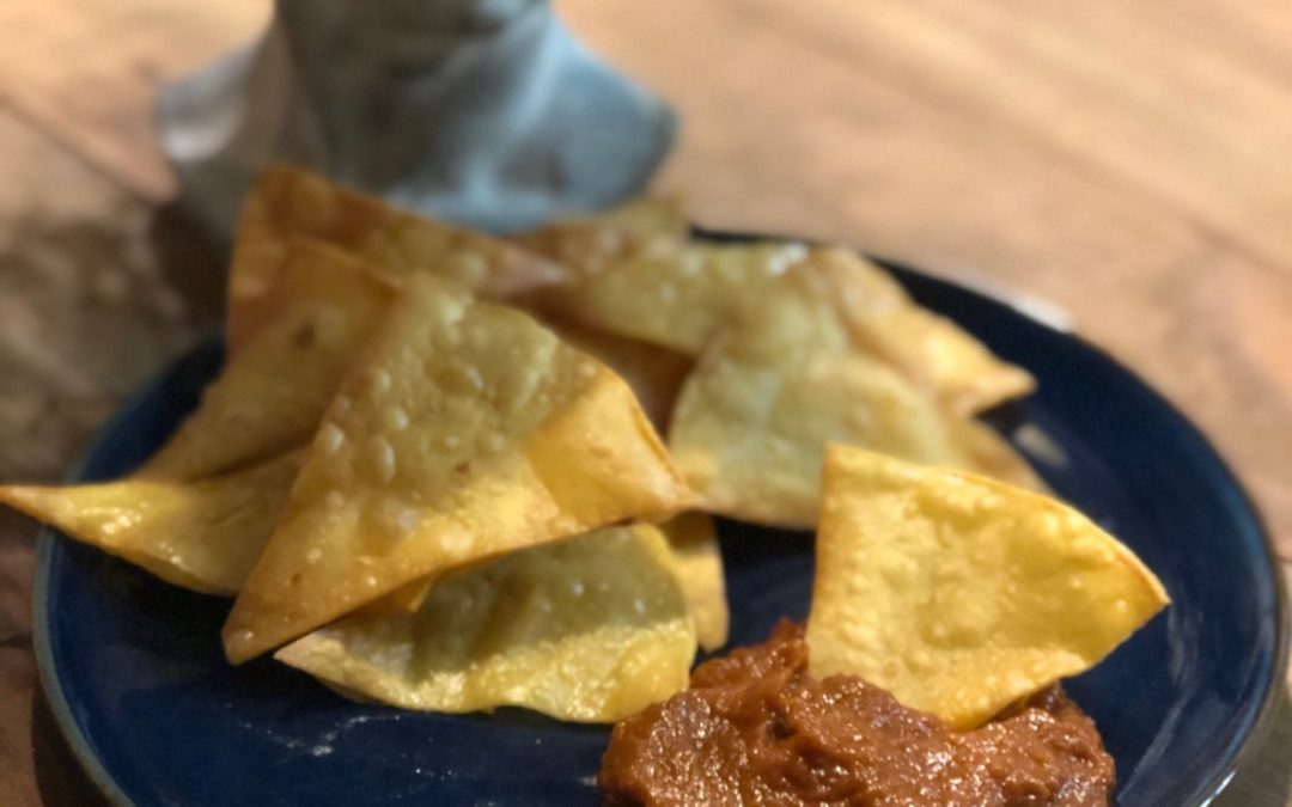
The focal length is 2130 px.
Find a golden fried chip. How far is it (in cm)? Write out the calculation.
Pixel: (449, 465)
Edge pixels: (224, 631), (611, 372)
Apparent size = √((611 − 224)² + (631 − 372)²) = 466 px
True size ≈ 8.2 cm
Distance = focal length × true size / apparent size = 2130 × 8.2 / 466 = 37.5 cm
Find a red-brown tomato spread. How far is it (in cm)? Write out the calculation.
Pixel: (842, 745)
Edge pixels: (614, 733), (1110, 757)
Apparent size = √((1110 − 614)² + (757 − 733)²) = 497 px
True size ≈ 8.1 cm
Distance = focal length × true size / apparent size = 2130 × 8.1 / 497 = 34.7 cm
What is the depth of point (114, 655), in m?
0.367
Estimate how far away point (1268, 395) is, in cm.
50.0
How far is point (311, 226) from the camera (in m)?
0.429
